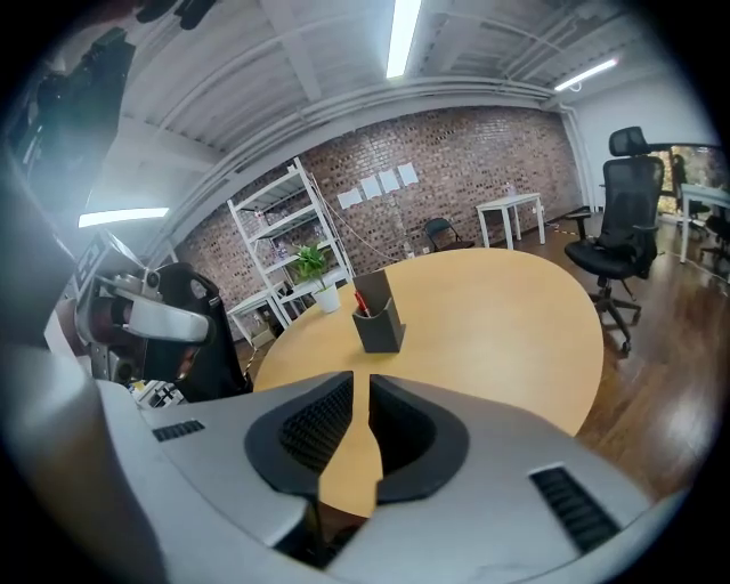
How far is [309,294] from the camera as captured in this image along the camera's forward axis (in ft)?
8.48

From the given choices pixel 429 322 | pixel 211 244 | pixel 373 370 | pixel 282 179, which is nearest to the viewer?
pixel 373 370

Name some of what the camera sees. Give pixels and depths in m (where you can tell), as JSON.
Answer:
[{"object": "dark grey pen holder", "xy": [378, 322], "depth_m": 0.335}, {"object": "small potted plant", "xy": [324, 295], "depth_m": 0.661}, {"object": "office chair", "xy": [622, 227]}, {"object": "red marker", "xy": [361, 302], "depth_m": 0.383}]

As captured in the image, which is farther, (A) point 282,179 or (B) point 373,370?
(A) point 282,179

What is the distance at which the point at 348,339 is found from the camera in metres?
0.46

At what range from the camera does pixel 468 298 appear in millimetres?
403

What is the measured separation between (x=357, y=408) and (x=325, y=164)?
2.63m

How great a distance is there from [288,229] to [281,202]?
40.8 cm

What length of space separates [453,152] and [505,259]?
99.20 inches

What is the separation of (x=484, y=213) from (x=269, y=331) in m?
3.60

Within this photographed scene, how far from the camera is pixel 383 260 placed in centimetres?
244.4

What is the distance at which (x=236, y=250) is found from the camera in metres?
2.38

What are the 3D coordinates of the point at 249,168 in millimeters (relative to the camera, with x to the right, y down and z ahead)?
(-1651, -1781, 1949)

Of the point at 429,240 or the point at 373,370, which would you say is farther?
the point at 429,240

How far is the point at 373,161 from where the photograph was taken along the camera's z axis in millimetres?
2003

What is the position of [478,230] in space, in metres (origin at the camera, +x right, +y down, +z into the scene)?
(1.817, -0.903, 2.293)

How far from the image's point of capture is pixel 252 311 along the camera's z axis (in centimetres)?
269.9

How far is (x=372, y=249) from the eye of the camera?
2.40 metres
